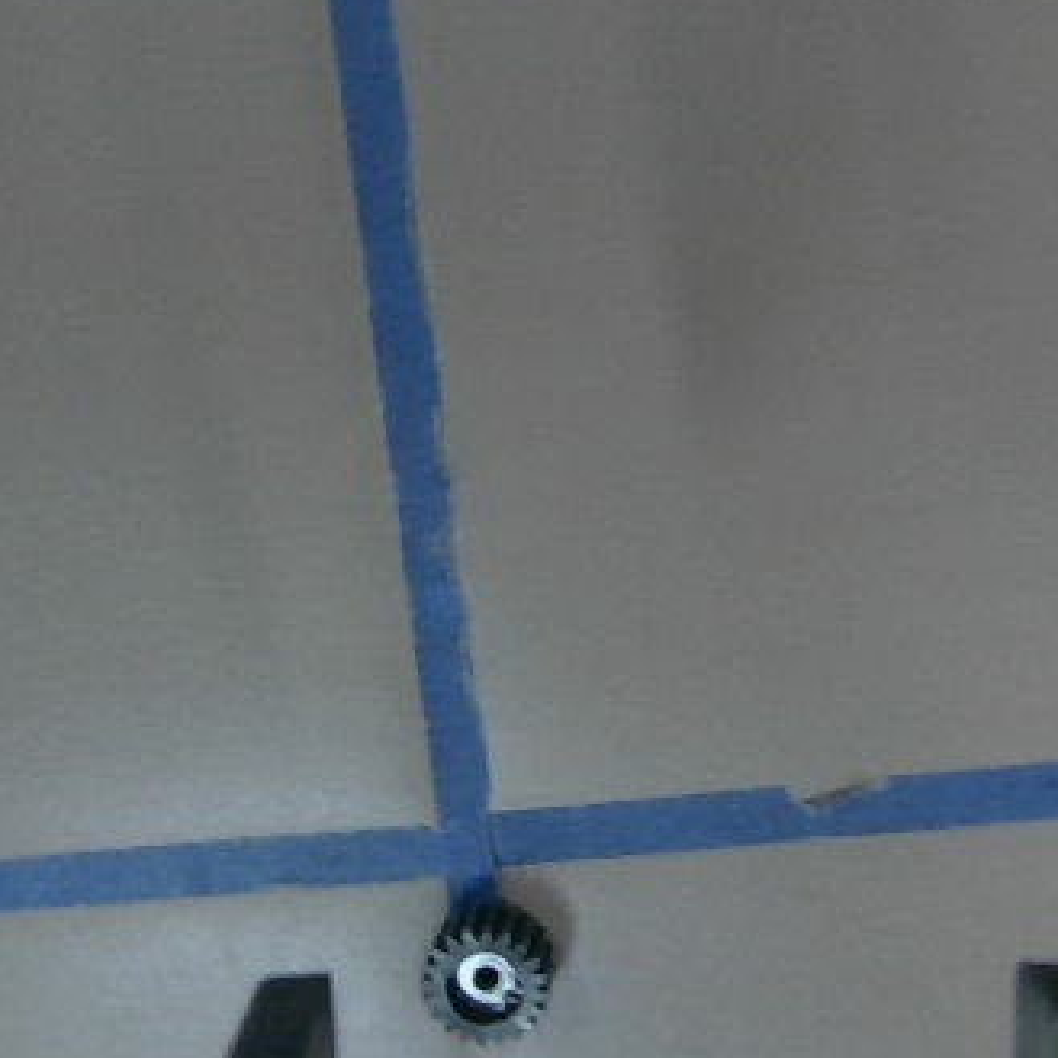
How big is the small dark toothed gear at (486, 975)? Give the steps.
True span ~ 2.4 cm
Edges: (472, 1039), (503, 904)
Apparent span = sqrt((503 - 472)**2 + (1039 - 904)**2) = 139 px
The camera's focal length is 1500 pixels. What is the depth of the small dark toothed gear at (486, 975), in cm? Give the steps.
Depth = focal length * true span / apparent span = 1500 * 2.4 / 139 = 25.9 cm
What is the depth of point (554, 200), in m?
0.237
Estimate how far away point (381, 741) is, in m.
0.256
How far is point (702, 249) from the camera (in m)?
0.236
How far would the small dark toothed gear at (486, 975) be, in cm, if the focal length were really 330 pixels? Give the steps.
Depth = focal length * true span / apparent span = 330 * 2.4 / 139 = 5.7 cm
